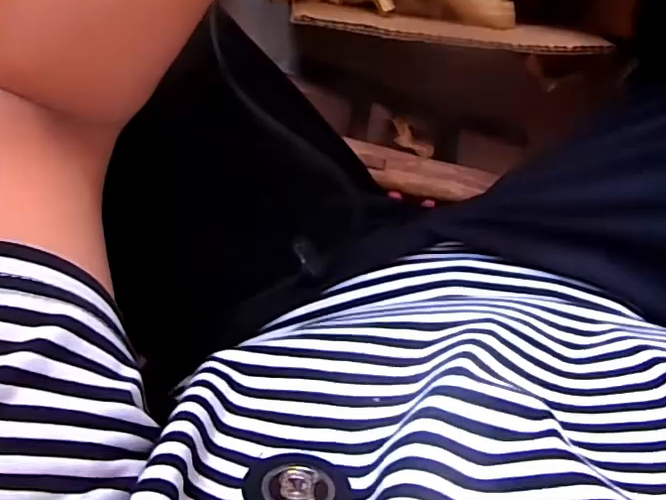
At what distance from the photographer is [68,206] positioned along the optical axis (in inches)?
8.40

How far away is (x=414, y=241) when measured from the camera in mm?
347

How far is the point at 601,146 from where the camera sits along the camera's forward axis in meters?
0.38

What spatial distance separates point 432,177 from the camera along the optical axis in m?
0.46

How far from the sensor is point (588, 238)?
33.7 cm

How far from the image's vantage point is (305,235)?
0.34m

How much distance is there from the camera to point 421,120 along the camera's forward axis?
703 mm

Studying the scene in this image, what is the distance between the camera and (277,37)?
67.2cm

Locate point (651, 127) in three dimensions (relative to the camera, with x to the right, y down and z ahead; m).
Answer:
(0.209, -0.075, 0.356)

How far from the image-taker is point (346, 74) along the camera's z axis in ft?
2.25
